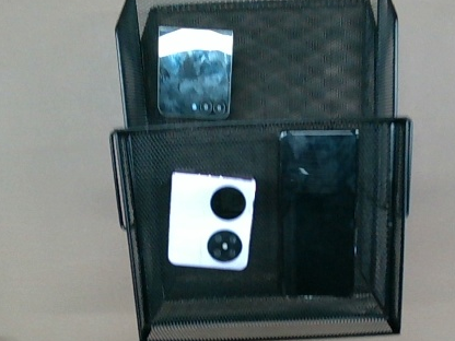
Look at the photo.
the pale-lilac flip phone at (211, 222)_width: 7.5 cm
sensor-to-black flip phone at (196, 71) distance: 41.4 cm
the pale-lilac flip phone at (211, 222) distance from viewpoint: 38.2 cm
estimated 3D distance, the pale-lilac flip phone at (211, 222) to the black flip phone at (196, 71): 15.2 cm
